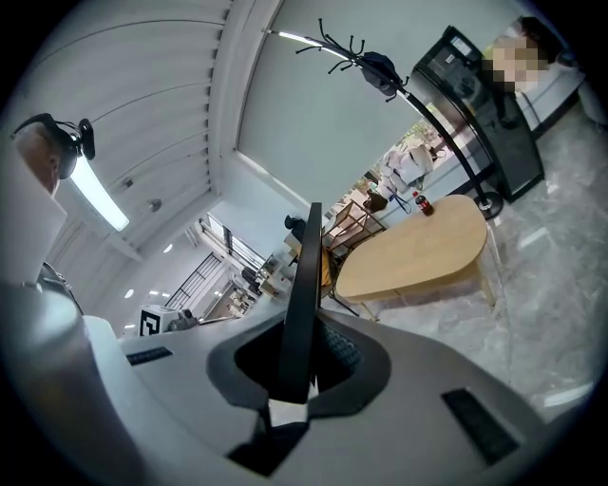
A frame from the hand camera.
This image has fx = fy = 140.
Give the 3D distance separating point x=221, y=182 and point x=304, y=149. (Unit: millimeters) 1795
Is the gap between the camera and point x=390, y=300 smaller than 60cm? no
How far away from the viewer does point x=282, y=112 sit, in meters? 1.327
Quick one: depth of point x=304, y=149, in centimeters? 156.9
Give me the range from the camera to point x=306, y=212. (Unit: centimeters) 207.6
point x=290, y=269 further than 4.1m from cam no
